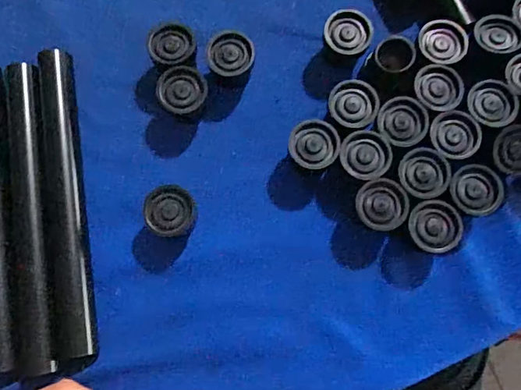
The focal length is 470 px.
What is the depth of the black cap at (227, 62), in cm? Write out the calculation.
Edges: (230, 30), (231, 87)
Physical size ≈ 4.3 cm
Apparent size = √((231 − 230)² + (87 − 30)²) = 57 px
Depth = focal length × physical size / apparent size = 470 × 4.3 / 57 = 35.5 cm
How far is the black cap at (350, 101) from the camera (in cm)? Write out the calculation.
Edges: (327, 104), (380, 104)
Physical size ≈ 3.9 cm
Apparent size = 380 − 327 = 53 px
Depth = focal length × physical size / apparent size = 470 × 3.9 / 53 = 34.6 cm
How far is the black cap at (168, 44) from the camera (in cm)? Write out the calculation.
Edges: (146, 44), (196, 44)
Physical size ≈ 3.7 cm
Apparent size = 196 − 146 = 50 px
Depth = focal length × physical size / apparent size = 470 × 3.7 / 50 = 34.8 cm
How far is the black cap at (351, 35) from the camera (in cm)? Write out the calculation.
Edges: (323, 32), (373, 32)
Physical size ≈ 3.8 cm
Apparent size = 373 − 323 = 50 px
Depth = focal length × physical size / apparent size = 470 × 3.8 / 50 = 35.7 cm
